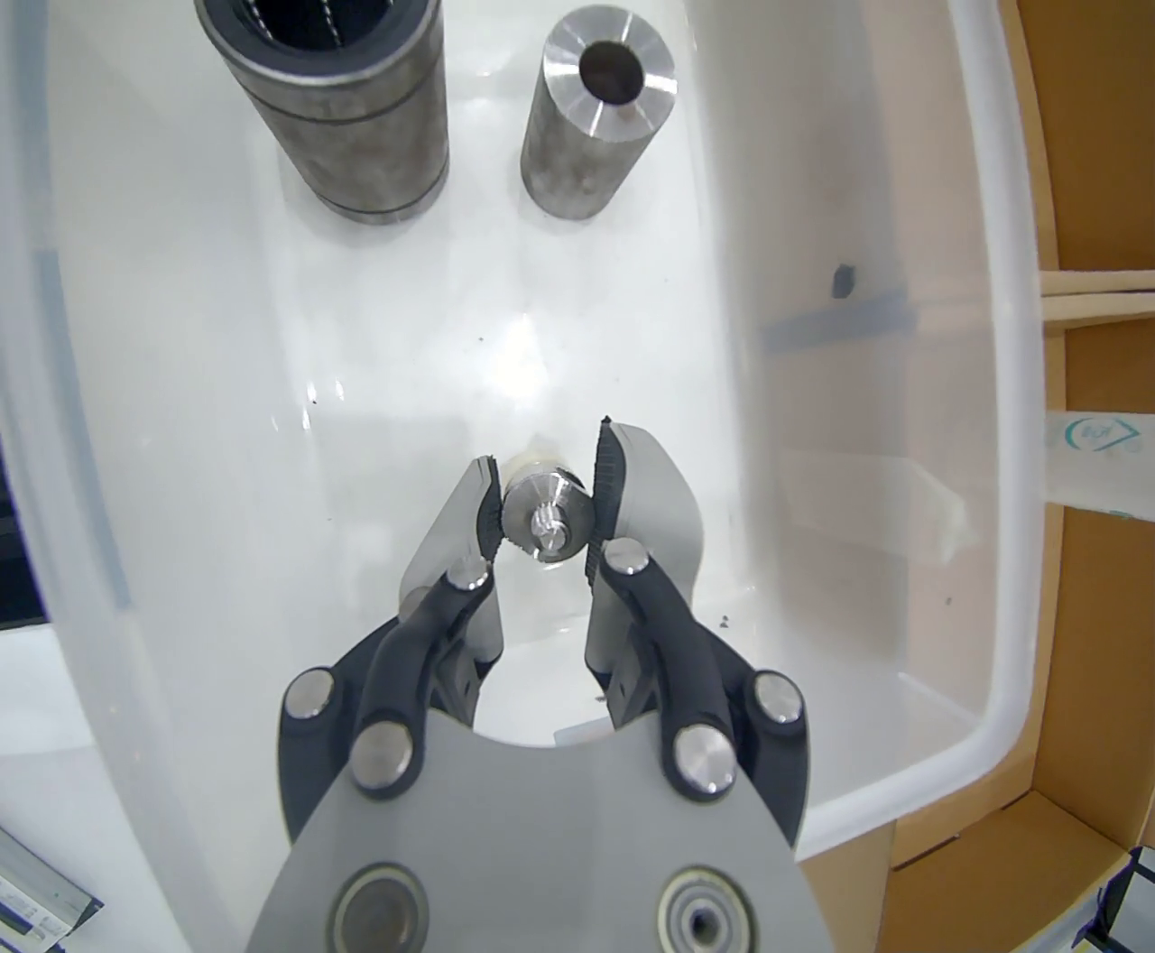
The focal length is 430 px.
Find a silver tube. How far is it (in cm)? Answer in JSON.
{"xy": [595, 127], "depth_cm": 11.2}
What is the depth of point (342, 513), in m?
0.157
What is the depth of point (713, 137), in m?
0.165
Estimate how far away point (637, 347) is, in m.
0.173
